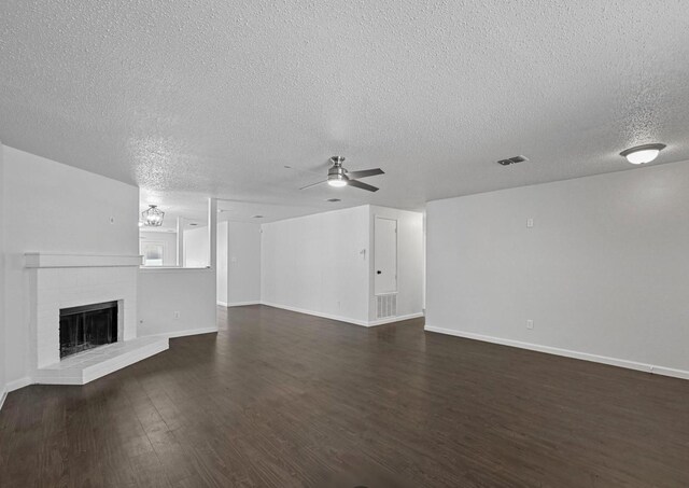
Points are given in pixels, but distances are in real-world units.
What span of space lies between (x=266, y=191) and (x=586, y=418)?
16.3ft

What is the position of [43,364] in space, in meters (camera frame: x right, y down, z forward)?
(-3.41, 1.37, 3.85)

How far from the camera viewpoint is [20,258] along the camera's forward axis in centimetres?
370

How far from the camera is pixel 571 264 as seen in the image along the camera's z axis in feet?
15.8

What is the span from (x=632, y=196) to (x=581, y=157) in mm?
1189

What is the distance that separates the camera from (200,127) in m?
2.92

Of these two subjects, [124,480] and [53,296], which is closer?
[124,480]

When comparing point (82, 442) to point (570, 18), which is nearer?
point (570, 18)

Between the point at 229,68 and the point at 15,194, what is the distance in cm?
330

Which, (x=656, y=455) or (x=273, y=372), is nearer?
(x=656, y=455)

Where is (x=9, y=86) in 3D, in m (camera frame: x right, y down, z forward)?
(-2.18, -1.02, 2.21)

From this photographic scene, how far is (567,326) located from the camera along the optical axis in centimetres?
483

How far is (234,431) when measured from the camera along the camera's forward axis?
274 centimetres

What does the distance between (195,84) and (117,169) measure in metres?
2.90

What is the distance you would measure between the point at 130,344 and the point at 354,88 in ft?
15.7

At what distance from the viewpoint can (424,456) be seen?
7.88ft

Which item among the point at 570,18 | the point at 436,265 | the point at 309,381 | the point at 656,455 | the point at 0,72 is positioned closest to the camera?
the point at 570,18

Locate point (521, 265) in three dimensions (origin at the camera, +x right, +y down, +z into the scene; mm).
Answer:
(2781, 338, 5332)

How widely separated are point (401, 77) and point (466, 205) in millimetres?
4396

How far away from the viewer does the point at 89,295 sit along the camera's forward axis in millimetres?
4578

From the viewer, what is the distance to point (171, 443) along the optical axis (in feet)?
8.41

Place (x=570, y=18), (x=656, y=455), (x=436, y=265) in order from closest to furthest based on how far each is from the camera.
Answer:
1. (x=570, y=18)
2. (x=656, y=455)
3. (x=436, y=265)

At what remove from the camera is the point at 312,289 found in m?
8.52
